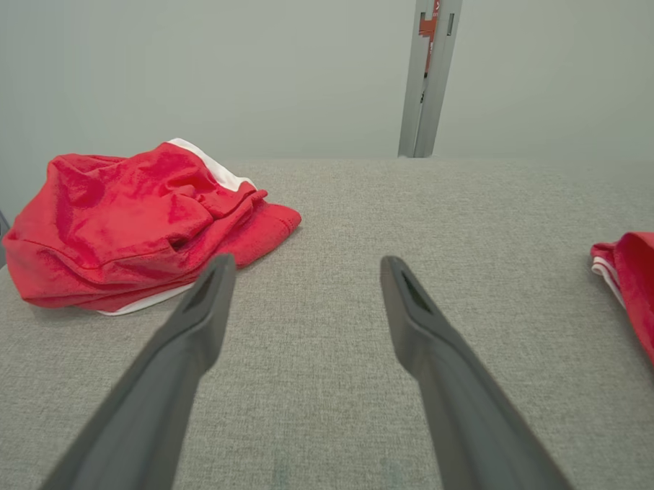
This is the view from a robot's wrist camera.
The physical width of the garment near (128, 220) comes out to 20 centimeters.
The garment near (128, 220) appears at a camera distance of 24 centimeters.
